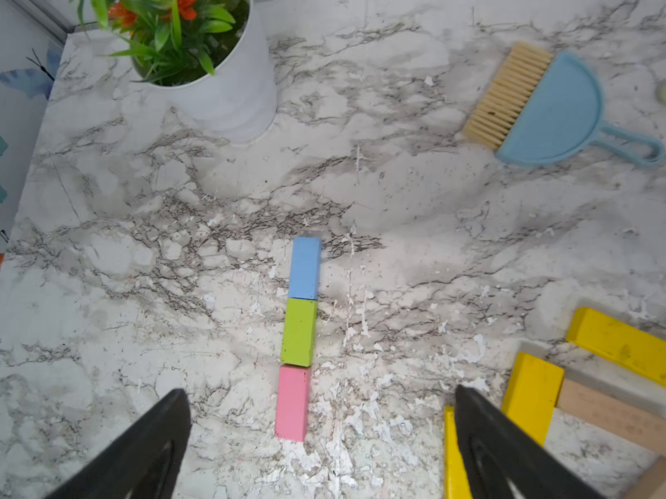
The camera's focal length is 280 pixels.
Compute the depth of the spot at pixel 479,326 in camera coordinates. No need to be exact.
=> approx. 27 cm
Is the distance from the camera to the yellow block seen at 533,395 smaller than the distance from the camera to the spot at pixel 54,200? Write 1 for yes and 0 for no.
=> 1
What's the 3D distance the spot at pixel 479,326 to the yellow block seen at 533,395? No need to be exact.
=> approx. 6 cm
how far away is the spot at pixel 381,450 from the camera in this shot
No need to be exact.
=> approx. 26 cm
Let me know the depth of the spot at pixel 143,120. No need to be exact.
=> approx. 38 cm
Length of the straight line joining the spot at pixel 54,200 and the spot at pixel 217,139? No need to be exact.
=> approx. 26 cm
What's the camera's distance to the spot at pixel 107,438? No need to be exact.
=> approx. 30 cm
